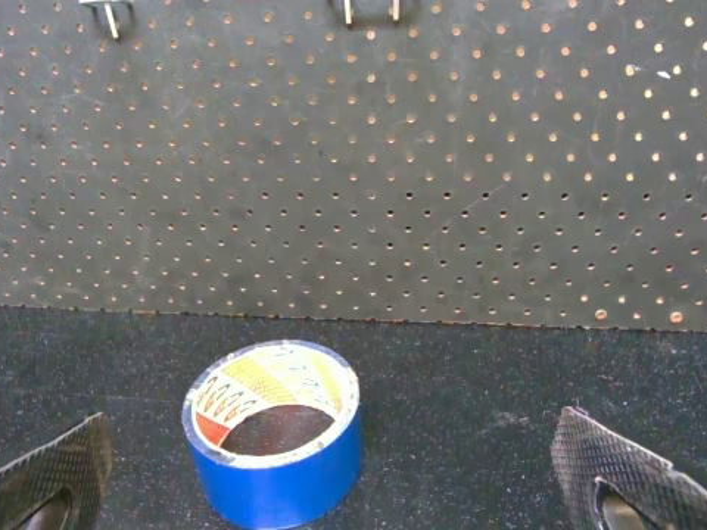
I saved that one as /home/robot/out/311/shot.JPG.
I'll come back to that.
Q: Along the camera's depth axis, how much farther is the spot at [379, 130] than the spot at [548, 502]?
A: 7.5 cm
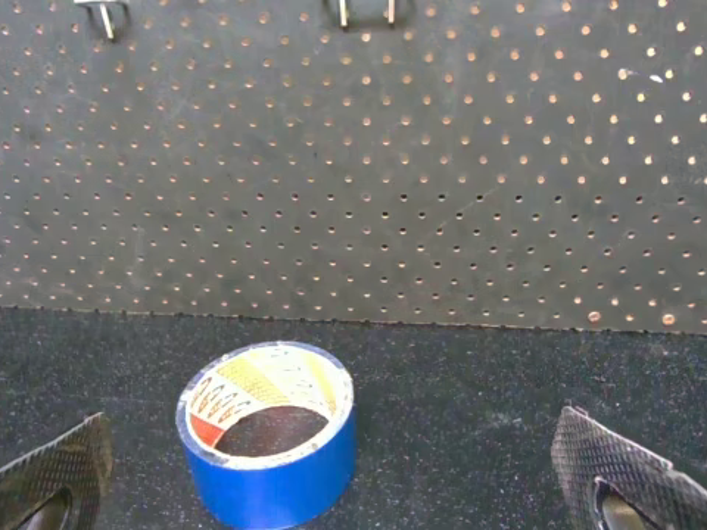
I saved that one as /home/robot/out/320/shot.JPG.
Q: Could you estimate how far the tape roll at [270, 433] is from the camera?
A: 28.9 cm
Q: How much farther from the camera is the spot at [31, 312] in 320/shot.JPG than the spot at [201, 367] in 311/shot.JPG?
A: 6.4 cm
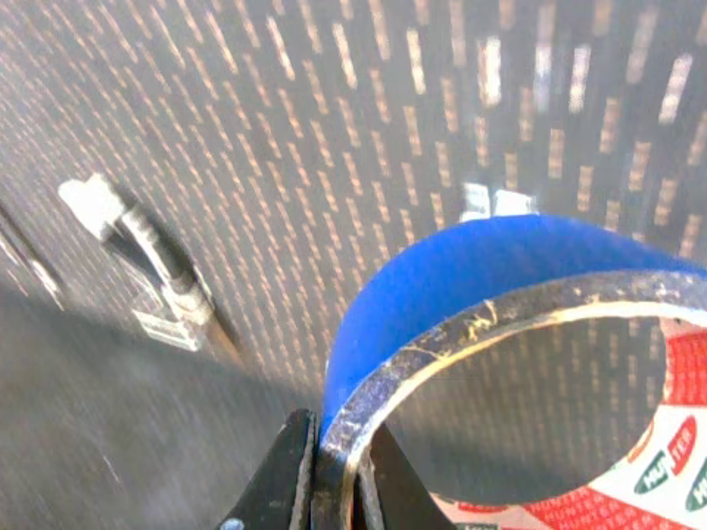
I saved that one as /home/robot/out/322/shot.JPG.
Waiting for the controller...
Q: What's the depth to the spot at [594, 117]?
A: 15.1 cm
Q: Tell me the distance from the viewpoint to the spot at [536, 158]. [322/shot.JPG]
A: 16.9 cm
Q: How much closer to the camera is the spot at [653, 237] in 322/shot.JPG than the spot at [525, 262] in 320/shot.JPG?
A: 17.1 cm
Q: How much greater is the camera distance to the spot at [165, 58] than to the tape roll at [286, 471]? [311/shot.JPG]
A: 9.3 cm
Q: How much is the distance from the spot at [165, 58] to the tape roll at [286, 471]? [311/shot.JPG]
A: 26.9 cm
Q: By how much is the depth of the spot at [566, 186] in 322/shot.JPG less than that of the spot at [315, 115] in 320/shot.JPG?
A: 14.8 cm
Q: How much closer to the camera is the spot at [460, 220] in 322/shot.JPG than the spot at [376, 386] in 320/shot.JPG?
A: 12.1 cm
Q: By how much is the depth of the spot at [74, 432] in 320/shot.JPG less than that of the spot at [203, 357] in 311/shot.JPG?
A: 27.1 cm
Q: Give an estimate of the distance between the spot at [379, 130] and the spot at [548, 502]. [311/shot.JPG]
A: 23.9 cm
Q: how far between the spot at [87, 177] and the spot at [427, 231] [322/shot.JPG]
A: 19.6 cm
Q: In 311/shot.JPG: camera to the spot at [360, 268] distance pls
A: 36.7 cm
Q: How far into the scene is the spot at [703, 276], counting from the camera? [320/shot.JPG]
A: 34.2 cm
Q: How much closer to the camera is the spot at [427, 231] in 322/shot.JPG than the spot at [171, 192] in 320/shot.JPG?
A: 13.9 cm
